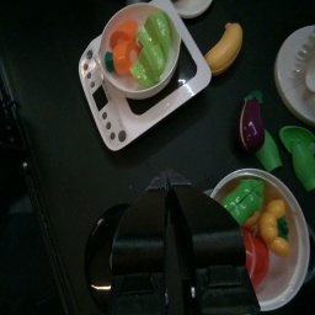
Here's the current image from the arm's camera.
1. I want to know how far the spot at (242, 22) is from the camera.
37.0 cm
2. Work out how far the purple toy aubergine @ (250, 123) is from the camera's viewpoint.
28.5 cm
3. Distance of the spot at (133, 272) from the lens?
7.1 cm
